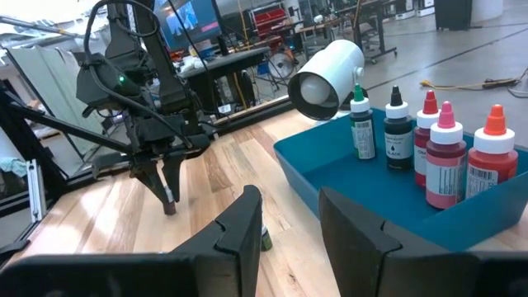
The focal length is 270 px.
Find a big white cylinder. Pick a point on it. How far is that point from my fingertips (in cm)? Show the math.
Where the fingertips would meet: at (290, 195), depth ≈ 10.9 cm
Big white cylinder: at (336, 64), depth ≈ 50.5 cm
Ahead = object depth - fingertip depth = 50.5 - 10.9 = 39.6 cm
Right of the fingertips ≈ 12.3 cm
Down from the fingertips ≈ -17.9 cm
Total distance = √(ahead² + right² + down²) = √(39.6² + 12.3² + (-17.9)²) = 45.2 cm
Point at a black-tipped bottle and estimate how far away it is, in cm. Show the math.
Position in the image: (398, 144)
Edge pixels: (396, 86), (400, 169)
Size in pixels = √((400 - 396)² + (169 - 86)²) = 83 px
True size ≈ 11.6 cm
Depth = focal length · true size / size in pixels = 270 · 11.6 / 83 = 37.7 cm
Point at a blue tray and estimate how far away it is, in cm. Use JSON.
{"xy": [319, 163], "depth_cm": 45.9}
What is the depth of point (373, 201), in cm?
34.5
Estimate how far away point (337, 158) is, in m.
0.465
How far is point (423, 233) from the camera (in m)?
0.214
